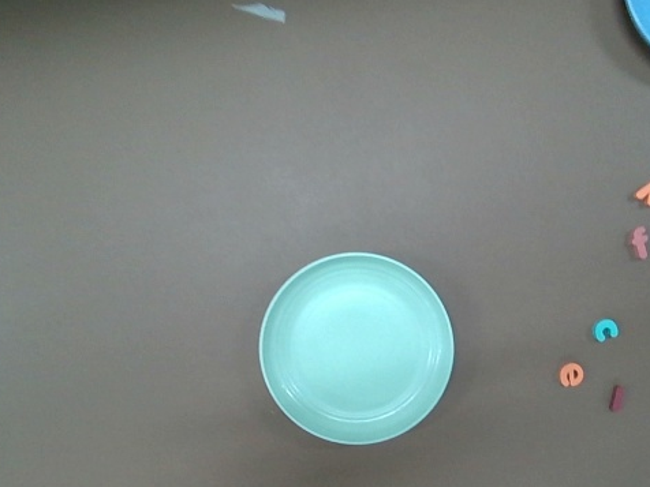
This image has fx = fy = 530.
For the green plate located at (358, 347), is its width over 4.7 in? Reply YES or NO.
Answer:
YES
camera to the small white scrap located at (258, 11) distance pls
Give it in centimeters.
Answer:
Approximately 52.6 cm.
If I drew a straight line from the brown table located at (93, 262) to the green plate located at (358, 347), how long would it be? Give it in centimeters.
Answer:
~28.9 cm
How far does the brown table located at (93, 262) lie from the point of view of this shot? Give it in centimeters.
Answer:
I'd say 54.7 cm.
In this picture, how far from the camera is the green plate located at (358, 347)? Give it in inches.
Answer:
Roughly 21.9 in.
